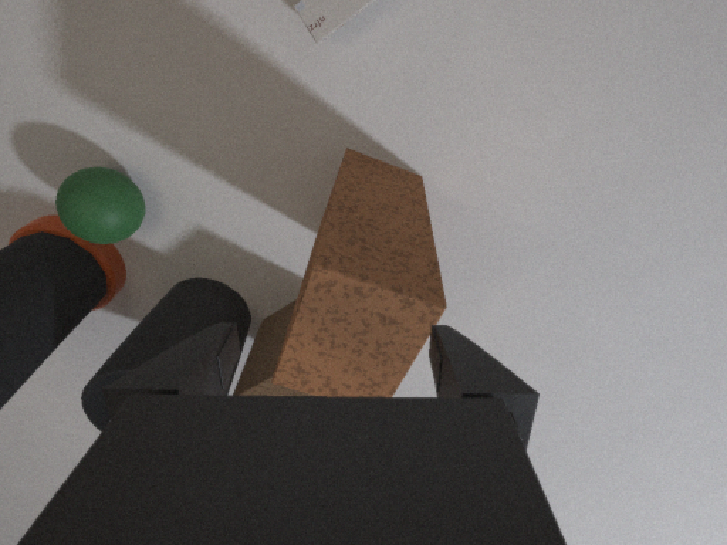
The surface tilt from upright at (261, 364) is 0°.
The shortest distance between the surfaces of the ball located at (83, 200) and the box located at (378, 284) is 13.0 cm.
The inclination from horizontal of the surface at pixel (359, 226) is 90°.
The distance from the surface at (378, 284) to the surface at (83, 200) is 23.1 cm.
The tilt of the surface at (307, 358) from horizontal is 0°.
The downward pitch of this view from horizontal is 57°.
